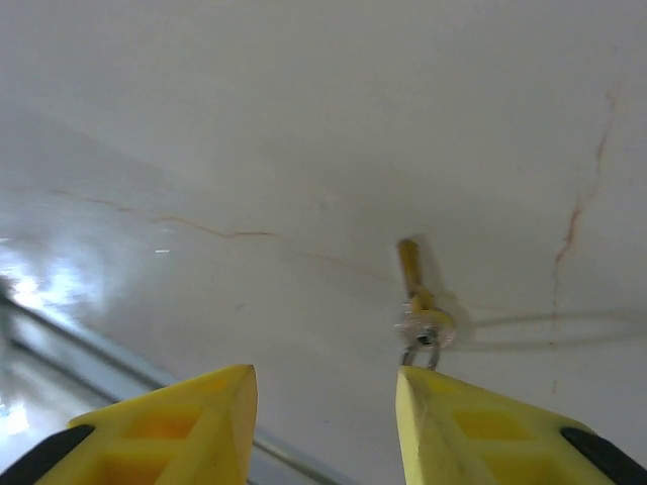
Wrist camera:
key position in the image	(420, 303)
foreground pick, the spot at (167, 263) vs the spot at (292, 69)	The spot at (292, 69)
